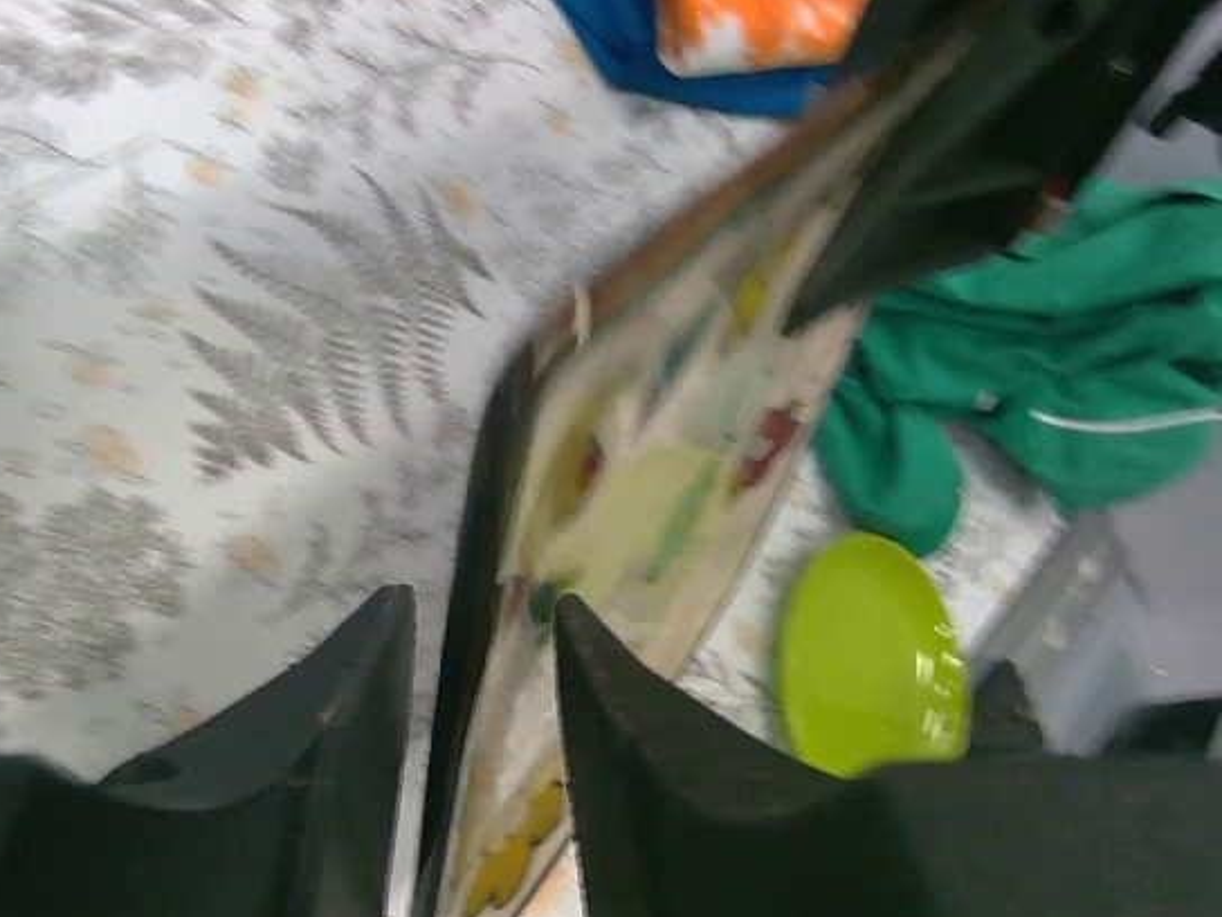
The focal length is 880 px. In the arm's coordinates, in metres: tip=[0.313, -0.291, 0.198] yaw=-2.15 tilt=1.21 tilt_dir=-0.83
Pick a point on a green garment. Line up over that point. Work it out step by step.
Green garment: pixel (1070, 344)
Spot straight below the gripper: (197, 669)
Gap right in the image ≈ 0.373 m
Gap up in the image ≈ 0.164 m
Image right, in the arm's axes = (cos(yaw), sin(yaw)) = (cos(-2.15), sin(-2.15)) = (-0.547, -0.837)
Image up, in the arm's axes = (-sin(yaw), cos(yaw)) = (0.837, -0.547)
Move = gap right · image right + gap up · image up = 0.373 · (-0.547, -0.837) + 0.164 · (0.837, -0.547) = (-0.067, -0.402) m
Goal = tip + move = (0.313, -0.291) + (-0.067, -0.402) = (0.246, -0.693) m
Length of the move = √((-0.067)² + (-0.402)²) = 0.408 m
Already lined up (within 0.02 m)? 0.408 ≥ 0.02, so no
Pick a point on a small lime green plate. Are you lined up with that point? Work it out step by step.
Small lime green plate: pixel (874, 670)
Spot straight below the gripper: (197, 669)
Gap right in the image ≈ 0.350 m
Gap up in the image ≈ 0.013 m
Image right, in the arm's axes = (cos(yaw), sin(yaw)) = (cos(-2.15), sin(-2.15)) = (-0.547, -0.837)
Image up, in the arm's axes = (-sin(yaw), cos(yaw)) = (0.837, -0.547)
Move = gap right · image right + gap up · image up = 0.350 · (-0.547, -0.837) + 0.013 · (0.837, -0.547) = (-0.181, -0.300) m
Goal = tip + move = (0.313, -0.291) + (-0.181, -0.300) = (0.132, -0.591) m
Length of the move = √((-0.181)² + (-0.300)²) = 0.350 m
Lined up (within 0.02 m)? 0.350 ≥ 0.02, so no
